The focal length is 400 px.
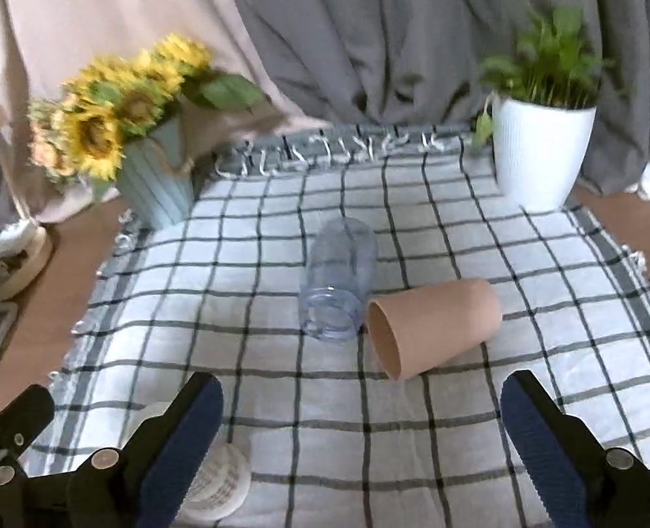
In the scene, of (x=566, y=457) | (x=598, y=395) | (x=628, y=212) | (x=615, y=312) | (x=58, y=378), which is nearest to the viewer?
(x=566, y=457)

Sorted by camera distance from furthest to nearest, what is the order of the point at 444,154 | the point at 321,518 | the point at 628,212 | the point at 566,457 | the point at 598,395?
the point at 444,154 > the point at 628,212 > the point at 598,395 > the point at 321,518 > the point at 566,457

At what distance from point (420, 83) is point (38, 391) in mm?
581

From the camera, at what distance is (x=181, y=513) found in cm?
27.4

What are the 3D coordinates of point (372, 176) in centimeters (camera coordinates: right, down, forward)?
(7.1, -13.4, 60.6)

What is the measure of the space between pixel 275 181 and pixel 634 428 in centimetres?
58.5

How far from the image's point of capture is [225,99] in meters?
0.53

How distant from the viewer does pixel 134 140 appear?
43.7cm

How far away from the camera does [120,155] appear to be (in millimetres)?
412

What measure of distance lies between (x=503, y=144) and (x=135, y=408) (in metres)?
0.53

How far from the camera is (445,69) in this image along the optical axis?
20.51 inches

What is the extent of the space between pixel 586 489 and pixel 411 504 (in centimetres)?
25.4

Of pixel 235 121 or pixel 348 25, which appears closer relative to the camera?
pixel 348 25

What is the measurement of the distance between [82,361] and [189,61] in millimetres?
403

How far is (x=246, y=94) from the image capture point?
0.55 metres

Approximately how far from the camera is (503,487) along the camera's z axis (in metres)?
0.25

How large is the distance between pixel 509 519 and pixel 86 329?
506 mm

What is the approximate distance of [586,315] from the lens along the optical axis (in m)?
0.35

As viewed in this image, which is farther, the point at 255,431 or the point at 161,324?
the point at 161,324

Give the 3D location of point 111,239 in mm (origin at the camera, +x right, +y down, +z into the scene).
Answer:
(-361, -41, 610)

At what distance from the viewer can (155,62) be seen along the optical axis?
457 millimetres

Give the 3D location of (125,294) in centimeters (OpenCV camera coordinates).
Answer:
(-26.6, 3.9, 48.9)

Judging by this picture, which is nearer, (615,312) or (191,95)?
(615,312)
